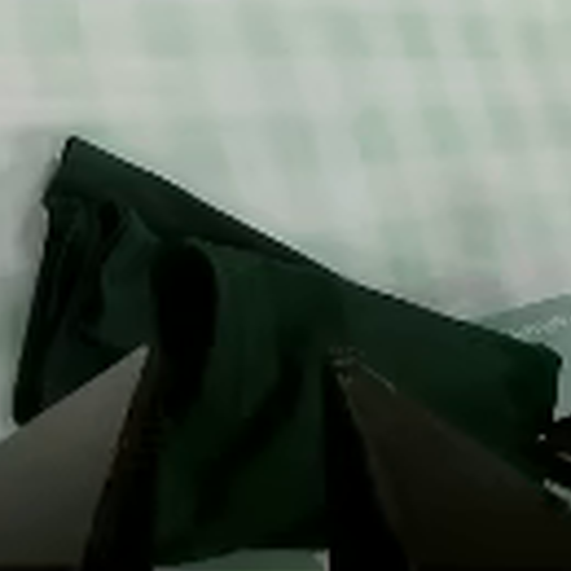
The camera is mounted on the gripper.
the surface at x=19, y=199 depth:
0.53m.
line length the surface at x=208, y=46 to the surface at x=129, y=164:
0.12m.
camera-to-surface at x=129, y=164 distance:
0.57m.
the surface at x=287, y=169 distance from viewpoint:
0.66m.
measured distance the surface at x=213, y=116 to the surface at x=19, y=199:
0.15m.
